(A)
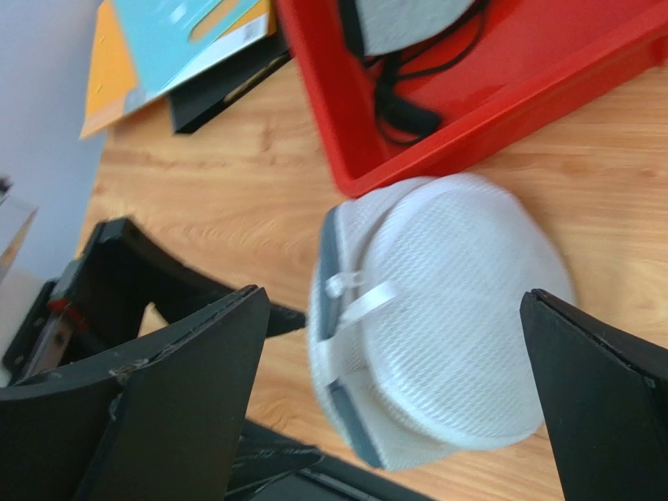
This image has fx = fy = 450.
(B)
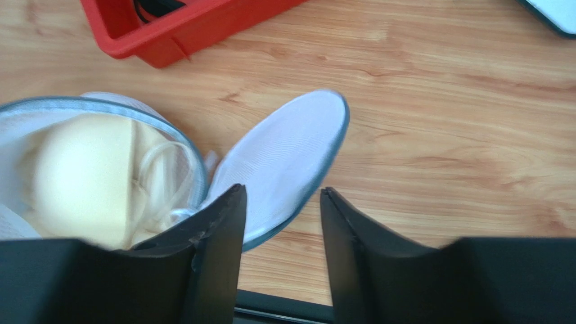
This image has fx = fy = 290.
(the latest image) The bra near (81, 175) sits 194 mm from the gripper's fingertips.
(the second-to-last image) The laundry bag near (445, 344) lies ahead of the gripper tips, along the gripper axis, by 35 mm.
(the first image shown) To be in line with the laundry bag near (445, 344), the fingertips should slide 29 mm right.
